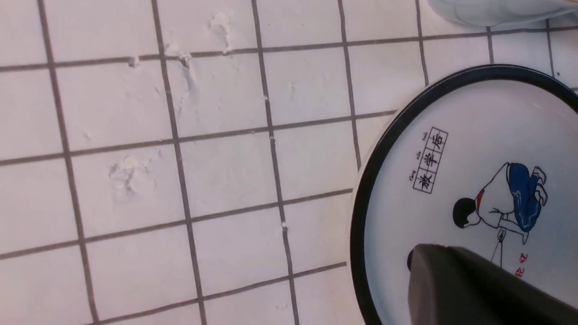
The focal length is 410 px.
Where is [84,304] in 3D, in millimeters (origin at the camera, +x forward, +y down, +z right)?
(187, 63, -94)

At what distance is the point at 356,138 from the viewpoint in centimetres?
22.5

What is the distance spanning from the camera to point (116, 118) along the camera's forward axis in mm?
189

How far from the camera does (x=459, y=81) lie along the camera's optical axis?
222 millimetres

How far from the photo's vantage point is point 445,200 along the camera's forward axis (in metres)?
0.237

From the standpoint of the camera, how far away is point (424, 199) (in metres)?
0.232

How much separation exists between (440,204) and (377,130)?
5.7 cm

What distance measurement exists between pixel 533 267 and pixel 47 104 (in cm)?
28.7

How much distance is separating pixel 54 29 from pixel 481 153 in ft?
0.758

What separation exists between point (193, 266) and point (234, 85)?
0.092m

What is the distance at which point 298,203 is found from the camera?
8.51 inches

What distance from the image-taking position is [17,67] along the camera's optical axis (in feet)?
0.579

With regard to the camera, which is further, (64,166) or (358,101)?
(358,101)

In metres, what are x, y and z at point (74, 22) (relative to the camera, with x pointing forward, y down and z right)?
(0.182, -0.065, -0.096)

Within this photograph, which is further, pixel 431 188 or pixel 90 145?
pixel 431 188

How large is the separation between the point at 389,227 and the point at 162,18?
0.158 m

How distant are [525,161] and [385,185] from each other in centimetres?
9.7

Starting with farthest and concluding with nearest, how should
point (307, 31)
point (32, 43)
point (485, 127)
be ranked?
point (485, 127) > point (307, 31) > point (32, 43)

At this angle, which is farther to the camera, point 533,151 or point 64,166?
point 533,151

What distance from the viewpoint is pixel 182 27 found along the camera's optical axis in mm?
196

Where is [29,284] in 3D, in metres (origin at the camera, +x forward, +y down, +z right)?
(0.180, 0.052, -0.115)

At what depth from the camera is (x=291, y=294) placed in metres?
0.217

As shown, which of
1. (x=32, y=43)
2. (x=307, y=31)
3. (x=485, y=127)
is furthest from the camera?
(x=485, y=127)
